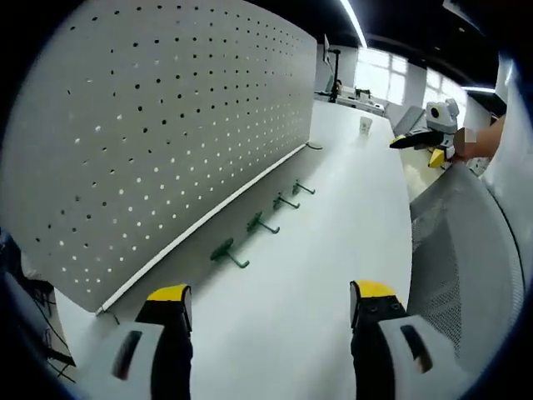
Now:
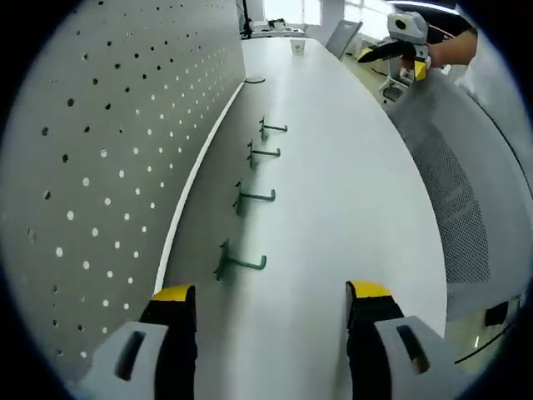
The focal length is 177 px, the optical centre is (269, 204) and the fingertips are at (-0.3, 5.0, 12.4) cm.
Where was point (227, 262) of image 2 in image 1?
[223, 253]
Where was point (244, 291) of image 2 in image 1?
[223, 274]
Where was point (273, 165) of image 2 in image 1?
[290, 213]
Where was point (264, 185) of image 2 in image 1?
[276, 222]
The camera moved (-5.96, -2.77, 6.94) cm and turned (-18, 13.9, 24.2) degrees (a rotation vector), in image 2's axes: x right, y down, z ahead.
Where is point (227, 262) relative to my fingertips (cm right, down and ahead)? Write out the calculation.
Same point in image 1: (223, 253)
Lens distortion: small
With the camera's turn undone = (223, 253) rotated by (18, -13.9, -24.2) degrees = (192, 223)
Parallax in y = 223 - 262 = -39 px
Pixels from centre = 223 - 204 = 19 px
Depth = (focal length · move down - pixels from centre · move ahead) / parallax = (177 · (-2.77) - 19 · 6.94) / (-39) = (-490.29 - 131.86) / (-39) = -622.15 / (-39) = 16.0 cm
Right of the camera ≈ -4.0 cm
Down from the camera ≈ 5.6 cm
Offset = (right, down, depth) - fingertips = (-4.0, 5.6, 16.0) - (-0.3, 5.0, 12.4) = (-3.7, 0.6, 3.6) cm
Would closing now pinch that exact spot? no
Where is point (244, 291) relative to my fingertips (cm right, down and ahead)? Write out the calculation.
Same point in image 1: (223, 274)
Lens distortion: small
With the camera's turn undone = (223, 274) rotated by (18, -13.9, -24.2) degrees = (203, 240)
Parallax in y = 240 - 291 = -51 px
Pixels from centre = 240 - 204 = 36 px
Depth = (focal length · move down - pixels from centre · move ahead) / parallax = (177 · (-2.77) - 36 · 6.94) / (-51) = (-490.29 - 249.84) / (-51) = -740.13 / (-51) = 14.5 cm
Right of the camera ≈ -2.2 cm
Down from the camera ≈ 7.9 cm
Offset = (right, down, depth) - fingertips = (-2.2, 7.9, 14.5) - (-0.3, 5.0, 12.4) = (-1.9, 2.9, 2.1) cm
Would closing now pinch that exact spot? no
